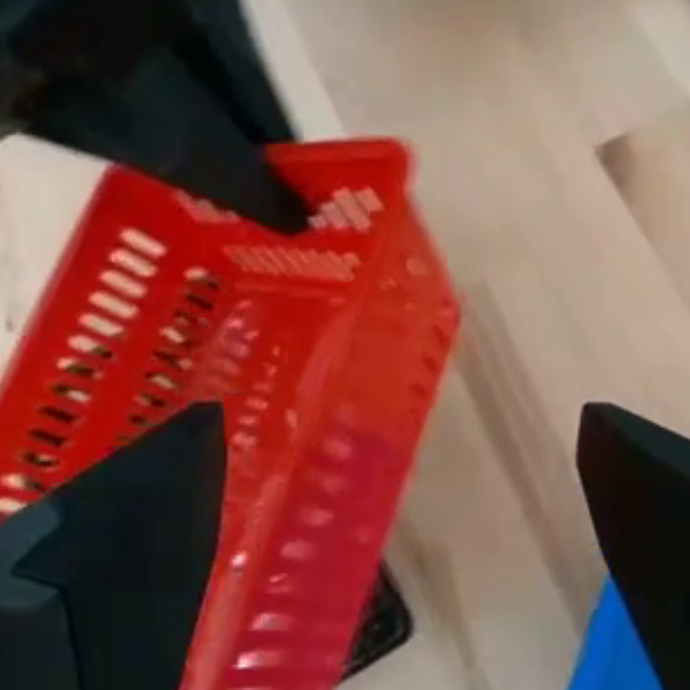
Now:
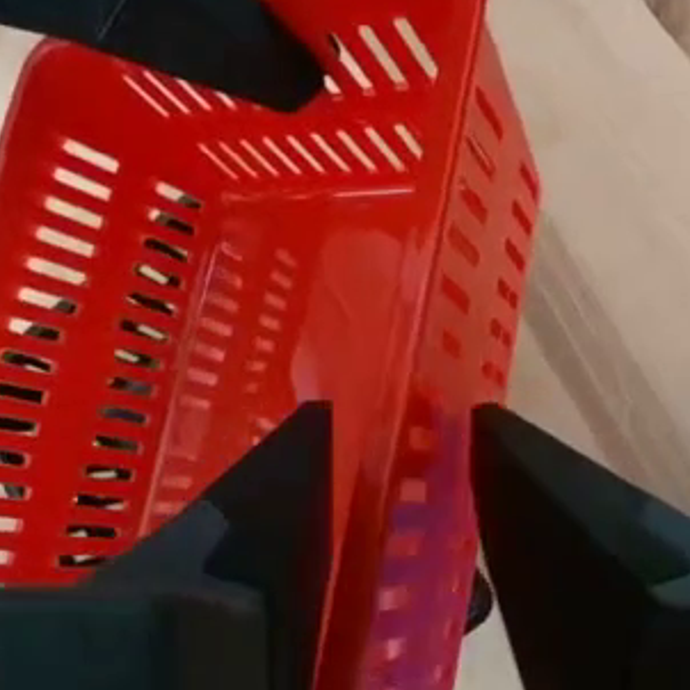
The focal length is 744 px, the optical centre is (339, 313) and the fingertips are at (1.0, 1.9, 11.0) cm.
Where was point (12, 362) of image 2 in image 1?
[56, 392]
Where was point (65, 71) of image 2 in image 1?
[132, 184]
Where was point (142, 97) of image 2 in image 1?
[187, 209]
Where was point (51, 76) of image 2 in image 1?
[121, 186]
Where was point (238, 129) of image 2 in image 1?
[252, 239]
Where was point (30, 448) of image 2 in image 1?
[67, 464]
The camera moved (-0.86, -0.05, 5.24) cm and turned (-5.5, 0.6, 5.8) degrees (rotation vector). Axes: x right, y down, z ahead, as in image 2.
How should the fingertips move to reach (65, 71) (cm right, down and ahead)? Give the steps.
In image 1: (132, 184)
Lens distortion: small
Corrected for the turn = (132, 184) rotated by (5.5, -0.6, -5.8) degrees = (103, 131)
Disparity in y = 131 - 71 = 60 px
Pixels from centre = 131 - 313 = -182 px
Depth = (focal length · move down - pixels from centre · move ahead) / disparity = (744 · (-0.05) - (-182) · 5.24) / 60 = (-37.2 - (-953.68)) / 60 = 916.48 / 60 = 15.3 cm
Right of the camera = (x - centre x) · depth / focal length = (65 - 339) · 15.3 / 744 = -5.6 cm
Down from the camera = (y - centre y) · depth / focal length = (71 - 313) · 15.3 / 744 = -5.0 cm
From the fingertips = (right, down, depth) - fingertips = (-5.6, -5.0, 15.3) - (1.0, 1.9, 11.0) = (-6.6, -6.9, 4.3) cm
Between the fingers? no
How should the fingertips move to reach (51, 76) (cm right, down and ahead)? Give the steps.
In image 1: (121, 186)
Lens distortion: small
Corrected for the turn = (121, 186) rotated by (5.5, -0.6, -5.8) degrees = (92, 134)
Disparity in y = 134 - 76 = 58 px
Pixels from centre = 134 - 313 = -179 px
Depth = (focal length · move down - pixels from centre · move ahead) / disparity = (744 · (-0.05) - (-179) · 5.24) / 58 = (-37.2 - (-937.96)) / 58 = 900.76 / 58 = 15.5 cm
Right of the camera = (x - centre x) · depth / focal length = (51 - 339) · 15.5 / 744 = -6.0 cm
Down from the camera = (y - centre y) · depth / focal length = (76 - 313) · 15.5 / 744 = -4.9 cm
From the fingertips = (right, down, depth) - fingertips = (-6.0, -4.9, 15.5) - (1.0, 1.9, 11.0) = (-7.0, -6.8, 4.5) cm
Between the fingers? no
